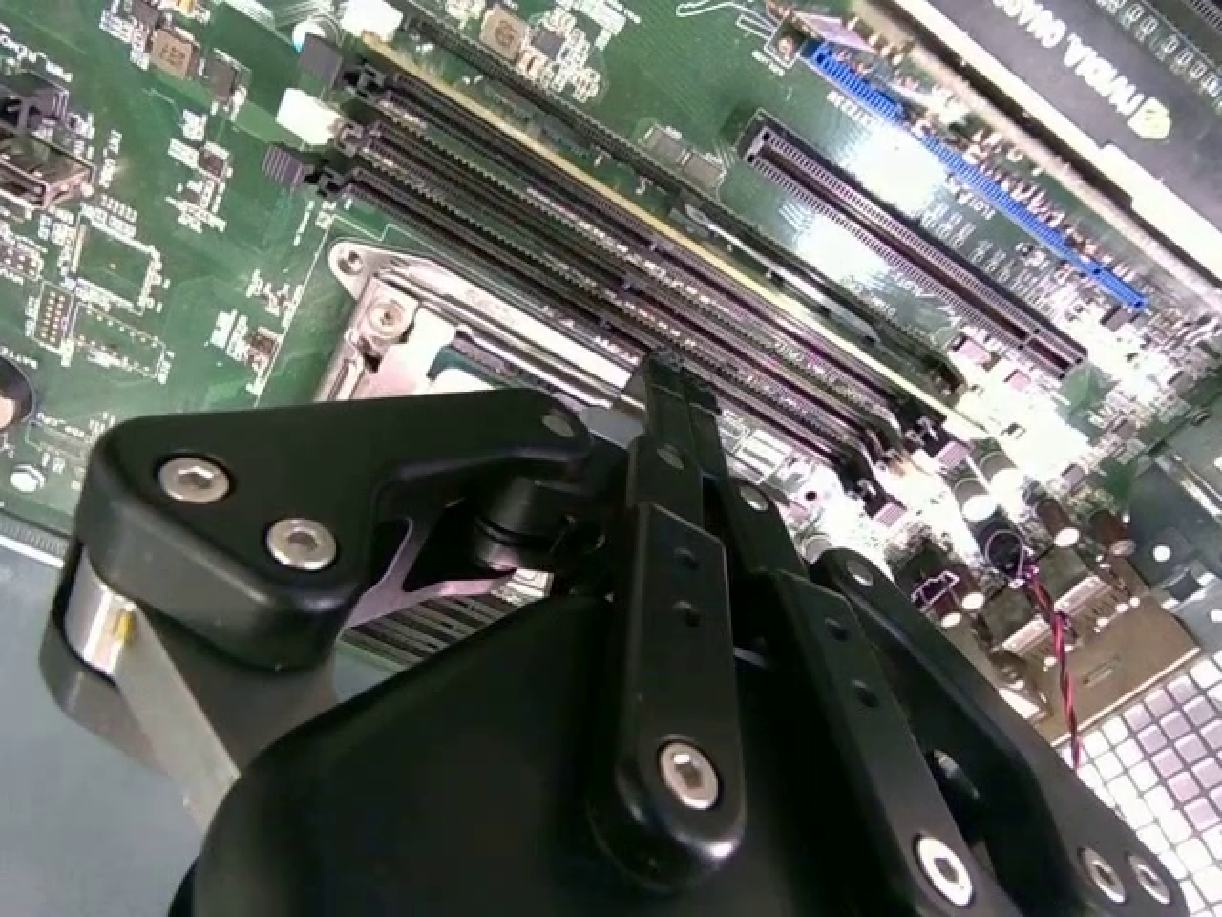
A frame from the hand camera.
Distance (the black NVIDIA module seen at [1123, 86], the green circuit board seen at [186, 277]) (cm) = 17.4
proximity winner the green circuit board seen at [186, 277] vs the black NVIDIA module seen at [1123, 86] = black NVIDIA module
